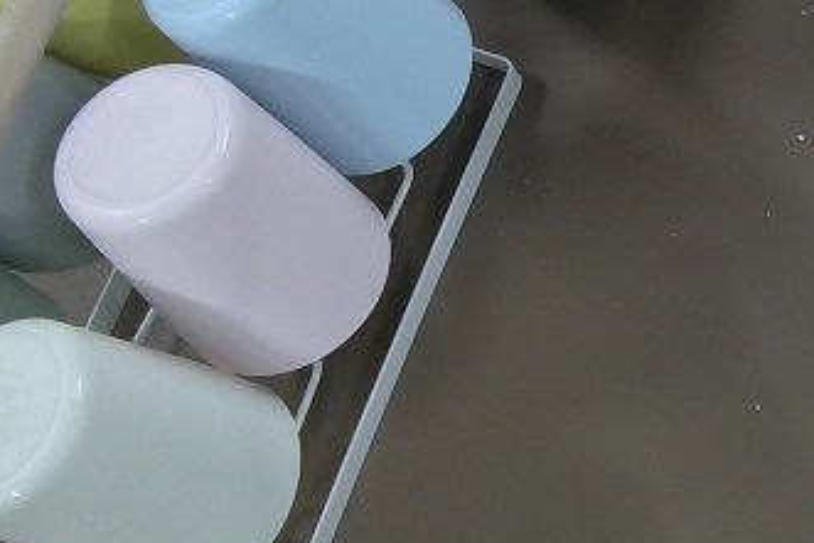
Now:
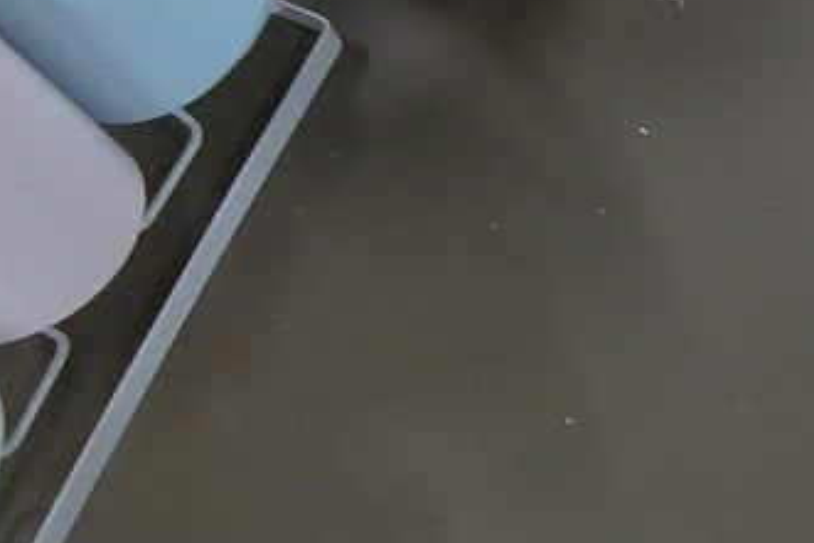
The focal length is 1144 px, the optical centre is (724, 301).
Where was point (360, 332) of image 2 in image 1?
[563, 339]
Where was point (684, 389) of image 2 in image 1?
out of view
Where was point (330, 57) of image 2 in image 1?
[514, 93]
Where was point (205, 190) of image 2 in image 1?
[417, 222]
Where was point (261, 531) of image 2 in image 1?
[495, 520]
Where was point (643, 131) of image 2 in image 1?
[800, 137]
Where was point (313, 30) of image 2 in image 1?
[497, 70]
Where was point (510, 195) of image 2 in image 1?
[684, 206]
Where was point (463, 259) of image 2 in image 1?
[648, 267]
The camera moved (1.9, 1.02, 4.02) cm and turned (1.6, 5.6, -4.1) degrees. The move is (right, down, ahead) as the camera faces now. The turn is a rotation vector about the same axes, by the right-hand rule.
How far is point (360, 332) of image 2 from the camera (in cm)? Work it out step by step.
In image 1: (563, 339)
Lens distortion: small
With the camera's turn undone = (563, 339) rotated by (-1.6, -5.6, 4.1) degrees = (443, 356)
Disparity in x = 443 - 360 = 83 px
Pixels from centre = 443 - 724 = -281 px
Depth = (focal length * move right - pixels from centre * move ahead) / disparity = (1144 * 1.9 - (-281) * 4.02) / 83 = (2173.6 - (-1129.62)) / 83 = 3303.22 / 83 = 39.8 cm
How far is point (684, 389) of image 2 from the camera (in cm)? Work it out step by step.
In image 1: out of view, so can't triangulate
Estimated depth ~ 39.3 cm
